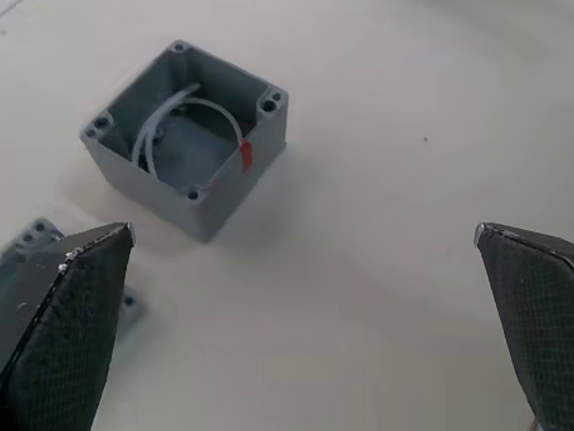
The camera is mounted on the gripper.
Which of point [185, 87] and point [569, 371] is at the front, depth-wise? Reply in plain English. Answer: Point [569, 371] is the nearer one.
Calculate the distance from point [569, 371] to point [487, 231]. Reply in plain English. Answer: Somewhere around 37 mm.
Estimate how far from the lens point [278, 191] is. Reply in plain English. Answer: Depth: 266 mm.
Estimate the distance between the camera and point [487, 231]. Reply in plain English. Answer: Approximately 106 mm.
Is point [559, 396] farther from the camera than point [135, 290]? Answer: nope
What is the depth value of point [226, 199]? Reply in plain English. Answer: About 242 mm from the camera.
Measure point [185, 87] to point [559, 396], straight line. Reply in plain English. Answer: Best guess: 237 mm.
